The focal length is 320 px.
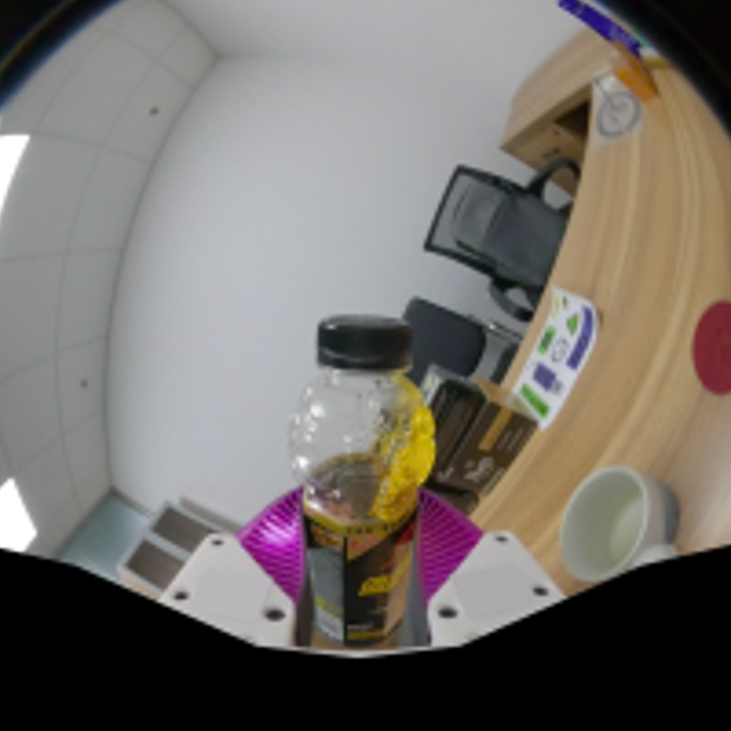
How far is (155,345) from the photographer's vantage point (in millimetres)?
1704

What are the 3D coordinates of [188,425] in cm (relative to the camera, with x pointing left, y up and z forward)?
(116.5, -39.6, 184.6)

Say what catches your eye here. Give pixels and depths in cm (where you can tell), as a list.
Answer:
- wooden table (645,235)
- clear plastic bottle (360,473)
- printed card (557,356): 41.9 cm
- black office chair (498,224): 97.3 cm
- white cup (612,517)
- red round mat (721,341)

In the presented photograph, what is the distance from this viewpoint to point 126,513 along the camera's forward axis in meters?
2.054

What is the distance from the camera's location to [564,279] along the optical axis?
453 millimetres

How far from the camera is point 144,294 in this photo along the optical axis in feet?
5.303

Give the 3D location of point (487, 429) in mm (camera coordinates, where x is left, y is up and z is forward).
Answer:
(-170, -88, 414)

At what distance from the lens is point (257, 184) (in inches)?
56.36

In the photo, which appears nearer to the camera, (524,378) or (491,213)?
(524,378)

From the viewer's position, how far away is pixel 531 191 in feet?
3.237

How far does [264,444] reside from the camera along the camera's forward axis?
1.847 metres

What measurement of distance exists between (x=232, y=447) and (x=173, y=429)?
0.465m

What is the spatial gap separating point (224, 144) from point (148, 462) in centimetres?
229.8

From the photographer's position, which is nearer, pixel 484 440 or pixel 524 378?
pixel 484 440

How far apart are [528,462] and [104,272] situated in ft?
7.416

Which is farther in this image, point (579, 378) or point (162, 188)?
point (162, 188)

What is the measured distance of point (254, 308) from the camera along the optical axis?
162.1cm

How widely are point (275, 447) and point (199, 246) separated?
127.4 centimetres
